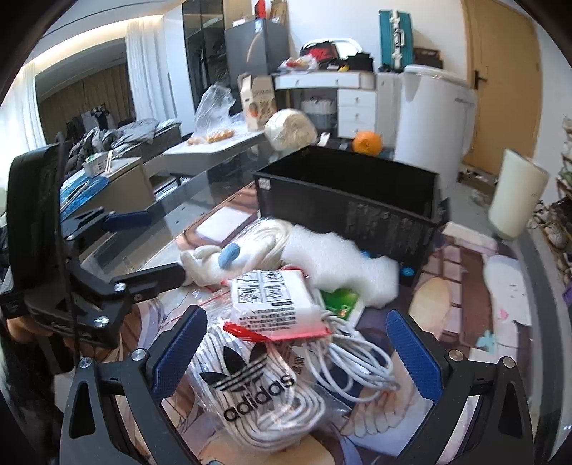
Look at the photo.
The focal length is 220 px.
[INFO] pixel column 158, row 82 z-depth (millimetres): 2150
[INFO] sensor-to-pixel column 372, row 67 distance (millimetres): 1318
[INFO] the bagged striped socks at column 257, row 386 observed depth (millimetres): 104
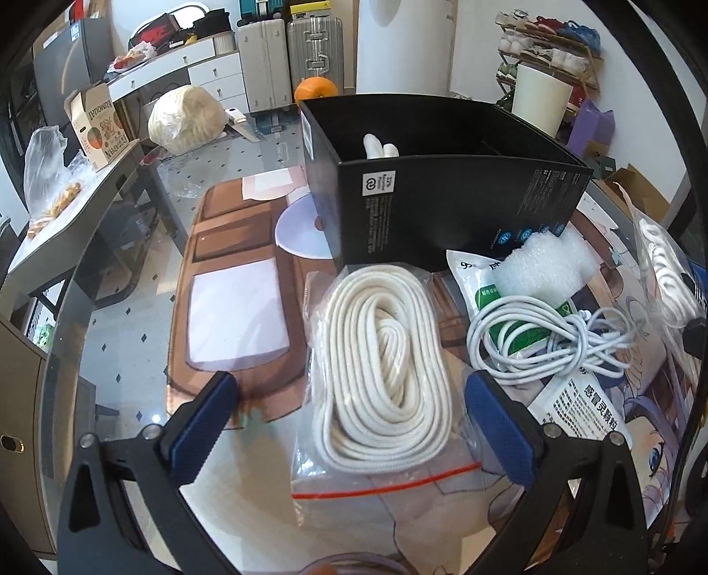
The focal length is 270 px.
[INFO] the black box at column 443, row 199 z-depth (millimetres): 111
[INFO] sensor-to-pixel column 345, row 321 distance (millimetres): 114
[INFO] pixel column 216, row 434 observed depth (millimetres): 84
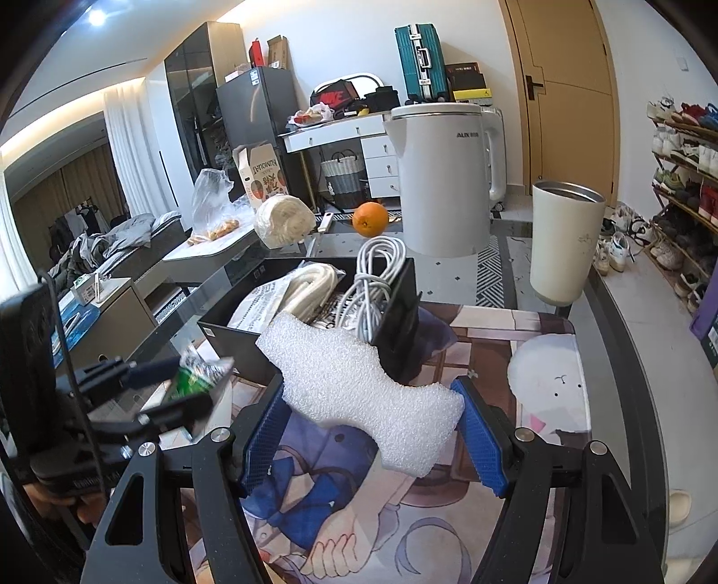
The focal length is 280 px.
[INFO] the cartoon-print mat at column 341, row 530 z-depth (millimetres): 136
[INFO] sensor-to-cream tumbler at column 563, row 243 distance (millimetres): 219
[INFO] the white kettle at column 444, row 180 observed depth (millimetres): 328
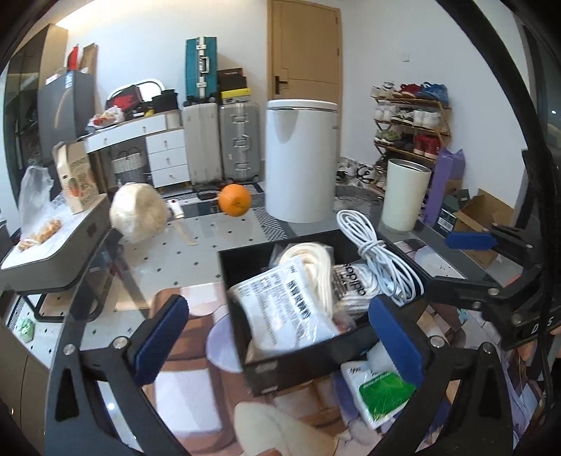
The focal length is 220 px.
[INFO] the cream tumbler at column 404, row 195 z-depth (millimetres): 324
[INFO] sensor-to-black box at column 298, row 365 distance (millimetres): 125
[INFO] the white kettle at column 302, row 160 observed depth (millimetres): 351
